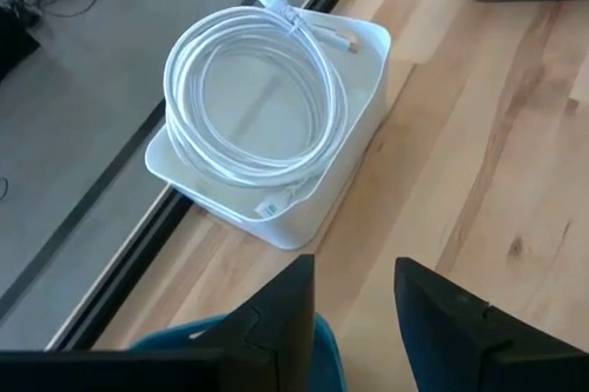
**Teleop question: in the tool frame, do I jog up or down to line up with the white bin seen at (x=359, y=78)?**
up

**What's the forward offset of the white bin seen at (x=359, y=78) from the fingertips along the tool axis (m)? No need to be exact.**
0.26

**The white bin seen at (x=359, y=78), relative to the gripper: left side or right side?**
right

